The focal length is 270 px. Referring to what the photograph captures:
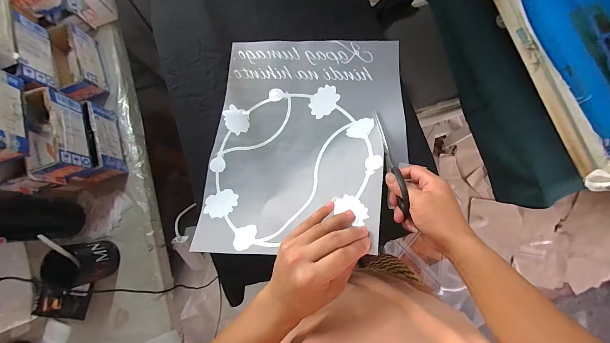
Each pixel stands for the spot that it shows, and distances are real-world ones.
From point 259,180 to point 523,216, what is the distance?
1351 millimetres

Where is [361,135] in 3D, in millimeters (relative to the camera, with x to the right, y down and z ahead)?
(93, -59, 436)

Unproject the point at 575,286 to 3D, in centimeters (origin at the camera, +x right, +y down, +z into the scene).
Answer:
(122.8, 52.3, 121.3)

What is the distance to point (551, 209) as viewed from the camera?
1.23 m

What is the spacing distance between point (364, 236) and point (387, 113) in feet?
0.76

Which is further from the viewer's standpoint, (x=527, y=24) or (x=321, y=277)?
(x=527, y=24)

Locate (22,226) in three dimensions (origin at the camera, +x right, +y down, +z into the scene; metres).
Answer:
(-0.592, 0.115, 0.560)

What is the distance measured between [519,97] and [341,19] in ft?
1.10

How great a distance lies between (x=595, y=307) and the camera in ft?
3.95

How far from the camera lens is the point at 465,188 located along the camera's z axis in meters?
1.29

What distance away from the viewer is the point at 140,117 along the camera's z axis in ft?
2.25

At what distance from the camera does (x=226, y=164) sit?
18.31 inches

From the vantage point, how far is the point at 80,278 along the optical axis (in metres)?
0.50

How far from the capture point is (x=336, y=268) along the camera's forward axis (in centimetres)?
27.0

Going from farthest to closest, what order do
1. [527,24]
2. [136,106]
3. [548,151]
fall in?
[136,106]
[548,151]
[527,24]

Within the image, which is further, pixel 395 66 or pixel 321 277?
pixel 395 66

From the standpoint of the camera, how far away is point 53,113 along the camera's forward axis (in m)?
0.49

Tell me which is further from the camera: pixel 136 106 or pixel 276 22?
pixel 136 106

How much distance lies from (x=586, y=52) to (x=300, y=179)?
0.39 meters

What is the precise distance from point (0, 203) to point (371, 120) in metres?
0.68

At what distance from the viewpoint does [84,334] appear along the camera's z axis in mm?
575

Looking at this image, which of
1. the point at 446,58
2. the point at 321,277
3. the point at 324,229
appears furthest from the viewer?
the point at 446,58

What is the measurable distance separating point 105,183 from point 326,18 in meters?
0.61
